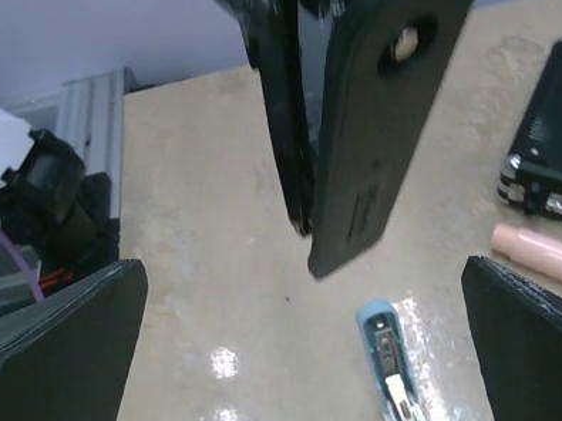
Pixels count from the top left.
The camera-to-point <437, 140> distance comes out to 62 cm.
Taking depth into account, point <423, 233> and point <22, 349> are 49 cm apart.
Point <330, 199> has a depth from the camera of 18 cm.
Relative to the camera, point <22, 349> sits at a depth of 9 cm.
